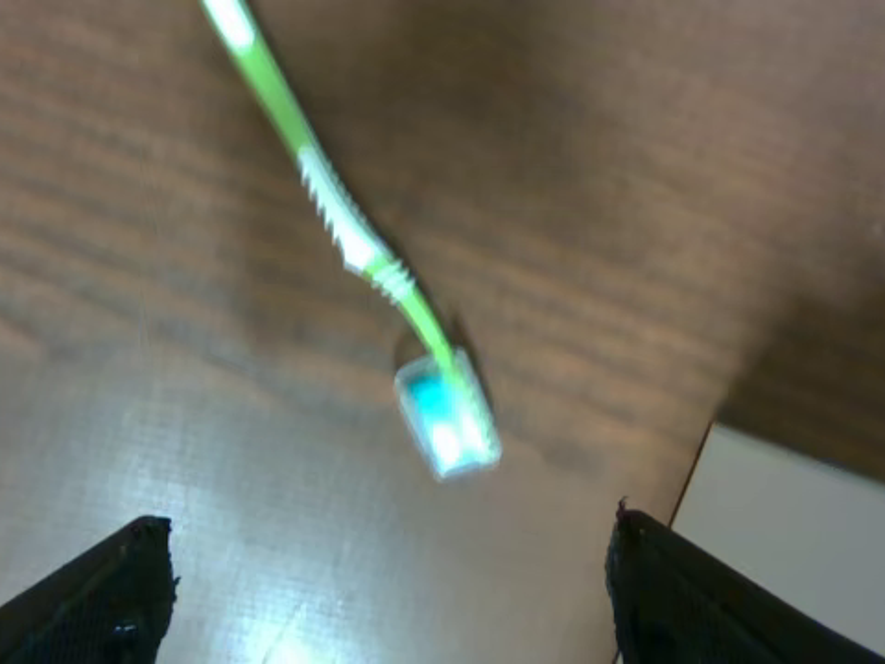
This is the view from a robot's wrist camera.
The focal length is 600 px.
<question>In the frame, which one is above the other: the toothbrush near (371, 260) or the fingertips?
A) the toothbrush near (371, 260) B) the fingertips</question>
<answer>A</answer>
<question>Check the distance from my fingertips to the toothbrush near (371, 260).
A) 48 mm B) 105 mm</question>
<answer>B</answer>
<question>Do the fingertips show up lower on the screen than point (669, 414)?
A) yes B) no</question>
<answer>A</answer>
